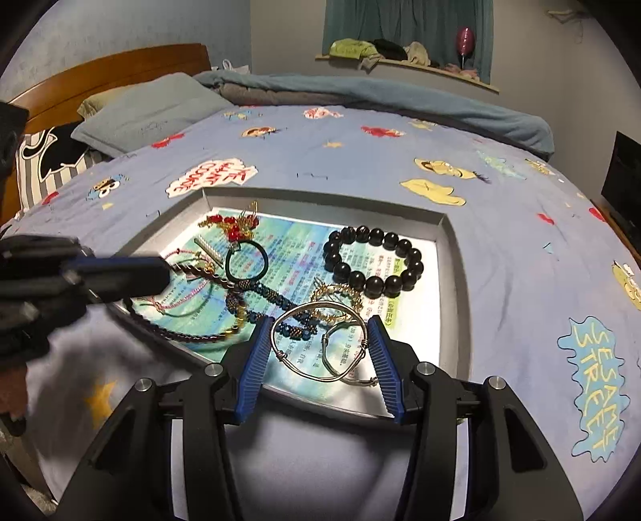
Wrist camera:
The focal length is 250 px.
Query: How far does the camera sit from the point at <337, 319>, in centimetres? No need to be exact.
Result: roughly 17 cm
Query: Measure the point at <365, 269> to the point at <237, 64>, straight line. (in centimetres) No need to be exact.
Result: roughly 234 cm
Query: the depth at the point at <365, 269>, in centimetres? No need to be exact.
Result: roughly 21 cm
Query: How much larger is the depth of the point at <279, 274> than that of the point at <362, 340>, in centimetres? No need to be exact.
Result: roughly 5 cm
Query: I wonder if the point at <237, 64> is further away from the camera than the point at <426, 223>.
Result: yes
